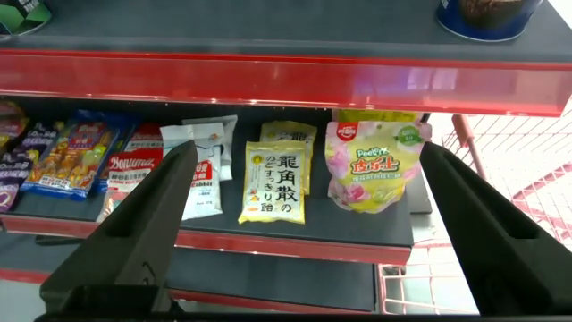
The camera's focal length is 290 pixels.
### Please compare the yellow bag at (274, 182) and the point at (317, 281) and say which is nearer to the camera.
the yellow bag at (274, 182)

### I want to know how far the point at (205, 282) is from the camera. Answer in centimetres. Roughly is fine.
92 cm

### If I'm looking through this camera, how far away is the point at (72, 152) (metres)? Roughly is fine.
0.68 m

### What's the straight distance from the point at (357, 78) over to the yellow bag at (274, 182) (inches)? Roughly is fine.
16 in

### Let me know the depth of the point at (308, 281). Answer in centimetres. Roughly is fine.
90 cm

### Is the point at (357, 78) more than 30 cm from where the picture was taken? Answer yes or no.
no

